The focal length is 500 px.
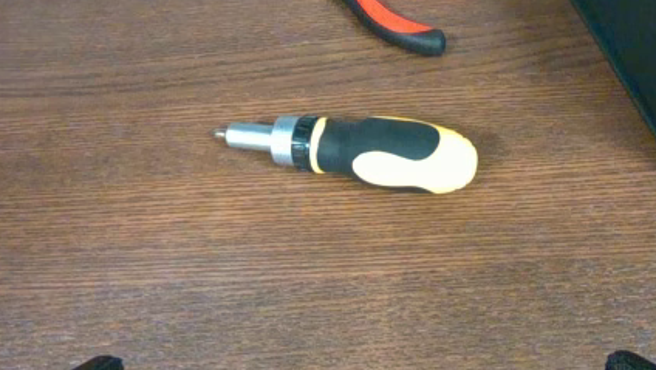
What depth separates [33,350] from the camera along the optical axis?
0.206m

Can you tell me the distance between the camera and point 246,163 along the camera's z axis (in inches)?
9.39

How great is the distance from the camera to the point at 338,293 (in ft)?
0.659

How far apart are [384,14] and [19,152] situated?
0.636 feet

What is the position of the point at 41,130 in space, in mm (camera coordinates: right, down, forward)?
(-144, -27, 265)

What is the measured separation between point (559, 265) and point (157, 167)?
18.4cm

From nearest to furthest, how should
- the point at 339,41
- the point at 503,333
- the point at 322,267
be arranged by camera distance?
the point at 503,333, the point at 322,267, the point at 339,41

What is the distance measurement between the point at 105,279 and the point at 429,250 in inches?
5.36

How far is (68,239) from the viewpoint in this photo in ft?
0.755

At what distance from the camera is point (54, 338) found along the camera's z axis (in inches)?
8.15

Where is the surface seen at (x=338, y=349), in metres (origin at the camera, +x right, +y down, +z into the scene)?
(0.004, 0.063, 0.190)

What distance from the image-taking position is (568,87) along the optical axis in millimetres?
238

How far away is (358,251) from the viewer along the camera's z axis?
20.9cm

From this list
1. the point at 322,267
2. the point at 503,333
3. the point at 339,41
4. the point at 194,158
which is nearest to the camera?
the point at 503,333

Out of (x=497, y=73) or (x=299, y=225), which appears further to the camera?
(x=497, y=73)

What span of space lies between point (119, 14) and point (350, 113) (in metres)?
0.157

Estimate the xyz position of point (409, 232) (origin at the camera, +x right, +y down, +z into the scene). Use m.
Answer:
(0.035, 0.020, 0.210)

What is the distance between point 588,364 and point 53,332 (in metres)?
0.208

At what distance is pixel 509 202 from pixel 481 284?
40 millimetres

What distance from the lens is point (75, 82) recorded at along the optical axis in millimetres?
280

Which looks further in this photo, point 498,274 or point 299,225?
point 299,225

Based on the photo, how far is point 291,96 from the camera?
0.839ft

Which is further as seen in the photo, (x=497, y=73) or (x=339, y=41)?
(x=339, y=41)
